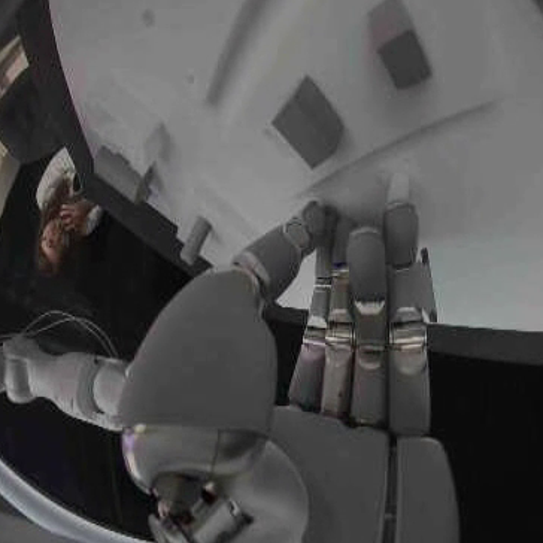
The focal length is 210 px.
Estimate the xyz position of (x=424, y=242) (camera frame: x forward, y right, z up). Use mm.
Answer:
(101, 91, 16)

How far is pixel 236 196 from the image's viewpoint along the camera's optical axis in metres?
0.157

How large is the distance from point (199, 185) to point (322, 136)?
0.127 metres

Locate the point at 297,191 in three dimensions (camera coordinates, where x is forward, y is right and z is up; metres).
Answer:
(0.119, 0.015, 0.038)

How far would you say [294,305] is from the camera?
13.95 inches

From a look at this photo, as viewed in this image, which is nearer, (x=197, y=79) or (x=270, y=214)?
(x=197, y=79)

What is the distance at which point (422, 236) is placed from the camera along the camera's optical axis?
100mm

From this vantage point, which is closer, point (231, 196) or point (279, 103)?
point (279, 103)

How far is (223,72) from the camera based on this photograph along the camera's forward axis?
7.4 centimetres

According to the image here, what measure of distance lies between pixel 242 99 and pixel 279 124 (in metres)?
0.035

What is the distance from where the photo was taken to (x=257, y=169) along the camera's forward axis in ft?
0.396

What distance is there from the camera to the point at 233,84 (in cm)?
8.1

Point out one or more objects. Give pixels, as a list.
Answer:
- board [516, 217]

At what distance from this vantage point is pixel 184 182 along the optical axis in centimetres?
17.6

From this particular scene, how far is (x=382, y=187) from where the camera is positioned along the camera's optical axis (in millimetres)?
90

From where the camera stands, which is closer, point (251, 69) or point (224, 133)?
point (251, 69)

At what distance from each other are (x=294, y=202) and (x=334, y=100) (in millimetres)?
71

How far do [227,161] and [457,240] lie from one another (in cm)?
14.5
